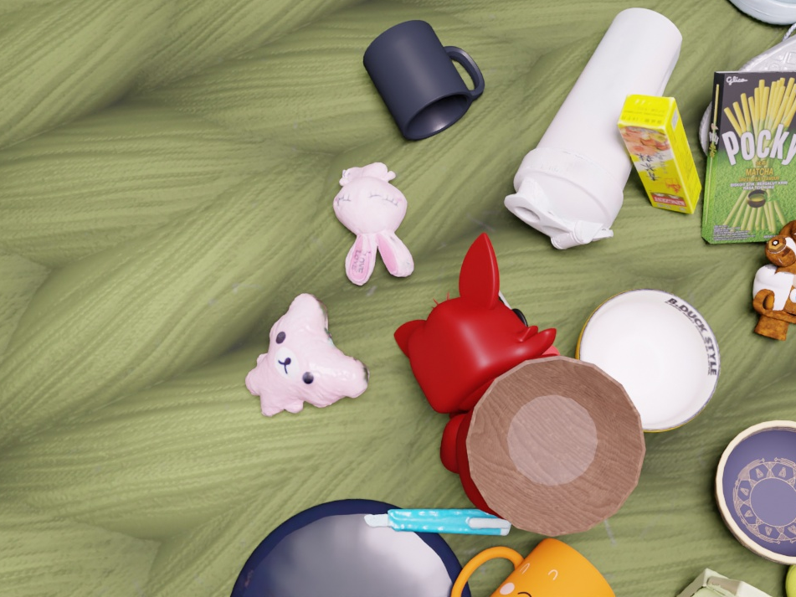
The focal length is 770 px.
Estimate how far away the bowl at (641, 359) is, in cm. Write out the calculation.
Endpoints: (606, 300), (704, 407)
Real span ≈ 12.3 cm
Span in the image = √((704 - 606)² + (407 - 300)²) = 145 px
Distance from the camera = focal length × real span / span in the image = 770 × 12.3 / 145 = 65.3 cm
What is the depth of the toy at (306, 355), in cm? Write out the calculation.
Endpoints: (293, 299), (360, 395)
Real span ≈ 9.8 cm
Span in the image = √((360 - 293)² + (395 - 299)²) = 117 px
Distance from the camera = focal length × real span / span in the image = 770 × 9.8 / 117 = 64.5 cm
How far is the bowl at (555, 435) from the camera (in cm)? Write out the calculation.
Endpoints: (465, 448), (645, 449)
Real span ≈ 12.1 cm
Span in the image = √((645 - 465)² + (449 - 448)²) = 180 px
Distance from the camera = focal length × real span / span in the image = 770 × 12.1 / 180 = 51.8 cm
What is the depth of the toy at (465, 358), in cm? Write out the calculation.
Endpoints: (482, 234), (498, 515)
Real span ≈ 22.1 cm
Span in the image = √((498 - 482)² + (515 - 234)²) = 281 px
Distance from the camera = focal length × real span / span in the image = 770 × 22.1 / 281 = 60.6 cm
